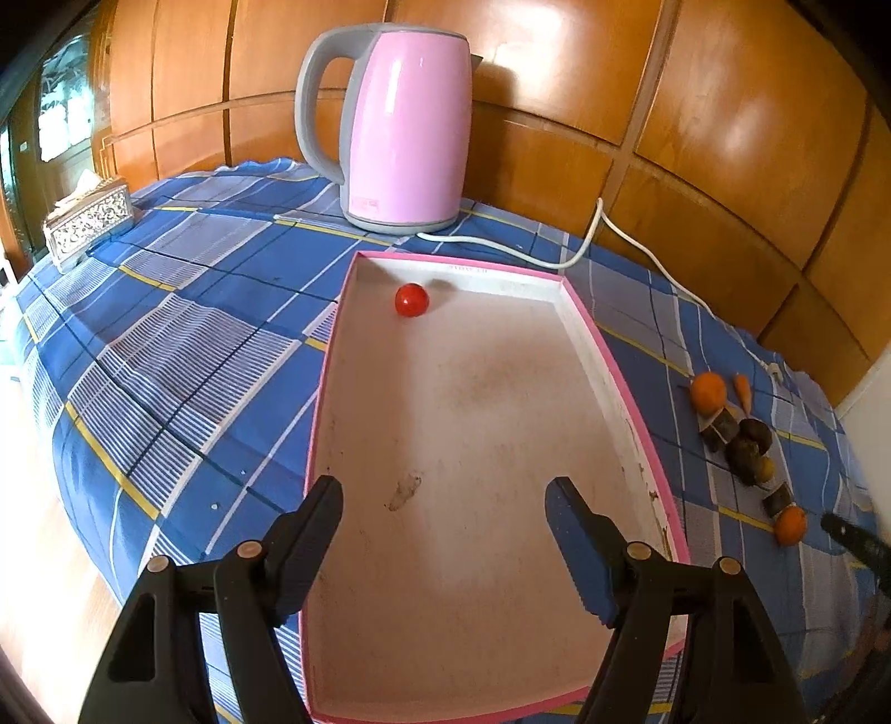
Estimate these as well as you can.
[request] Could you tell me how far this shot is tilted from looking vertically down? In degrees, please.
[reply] 46
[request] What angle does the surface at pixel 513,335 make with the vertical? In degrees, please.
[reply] 89
